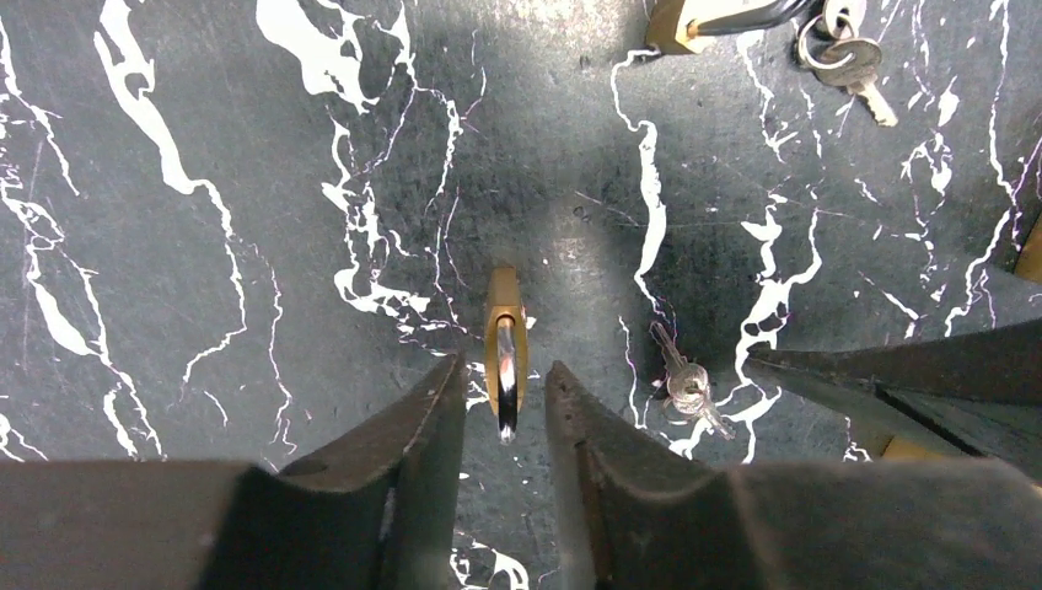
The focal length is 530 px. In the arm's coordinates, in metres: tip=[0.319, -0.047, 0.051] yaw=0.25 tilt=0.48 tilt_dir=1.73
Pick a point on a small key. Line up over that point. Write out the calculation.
Small key: pixel (855, 76)
Where the gripper would land: (502, 363)
Gap right in the picture: about 0.101 m
Gap up in the picture: about 0.074 m
Picture right, in the arm's axes = (cos(yaw), sin(yaw)) = (cos(0.25), sin(0.25)) = (0.969, 0.247)
Picture up, in the arm's axes = (-sin(yaw), cos(yaw)) = (-0.247, 0.969)
Move = gap right * picture right + gap up * picture up = 0.101 * (0.969, 0.247) + 0.074 * (-0.247, 0.969) = (0.080, 0.097) m
Goal = tip + move = (0.319, -0.047) + (0.080, 0.097) = (0.399, 0.050) m
Distance to move = sqrt(0.080^2 + 0.097^2) = 0.126 m
Lined up before moving (within 0.02 m)? 0.126 >= 0.02, so no
